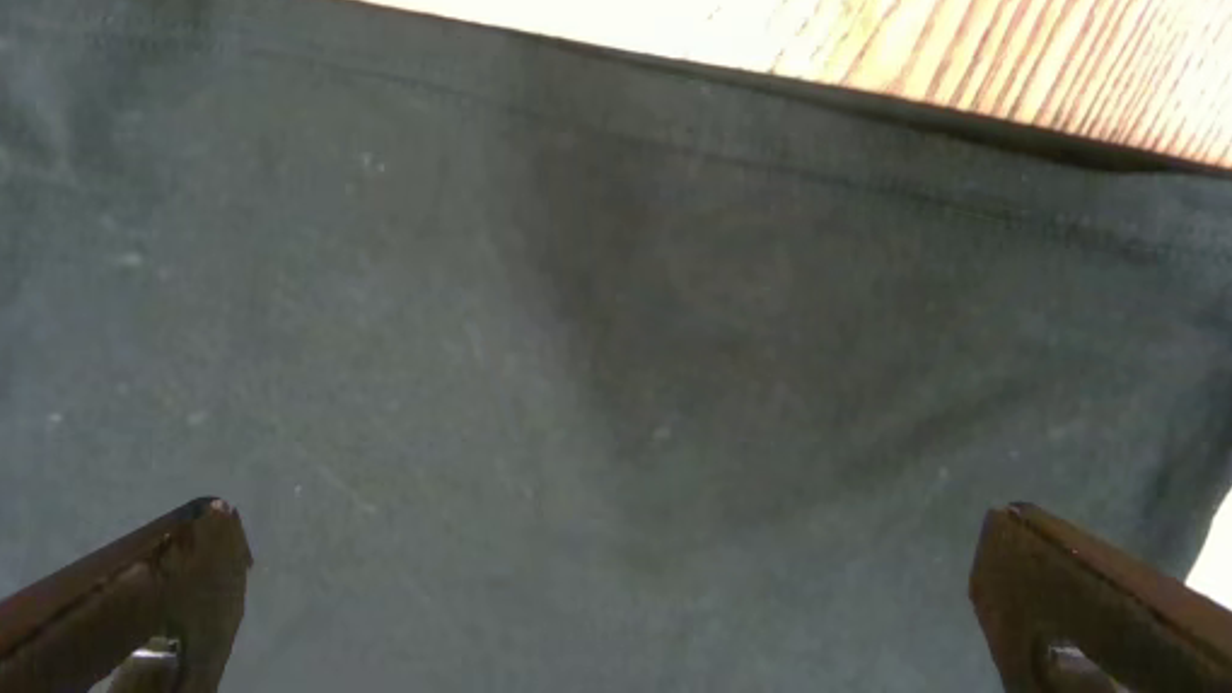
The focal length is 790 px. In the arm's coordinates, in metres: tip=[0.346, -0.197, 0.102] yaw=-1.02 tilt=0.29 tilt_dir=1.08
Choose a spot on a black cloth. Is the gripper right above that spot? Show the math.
Black cloth: at (612, 339)
Where the gripper would land: (676, 316)
Error right in the image: about -0.017 m
Error up in the image: about -0.006 m
Image right, in the arm's axes = (cos(yaw), sin(yaw)) = (cos(-1.02), sin(-1.02)) = (0.523, -0.852)
Image up, in the arm's axes = (-sin(yaw), cos(yaw)) = (0.852, 0.523)
Move = error right * image right + error up * image up = -0.017 * (0.523, -0.852) + (-0.006) * (0.852, 0.523) = (-0.014, 0.011) m
New position = tip + move = (0.346, -0.197) + (-0.014, 0.011) = (0.332, -0.186) m
Distance to move = sqrt((-0.014)^2 + 0.011^2) = 0.018 m
Lined up (within 0.02 m)? 0.018 < 0.02, so yes
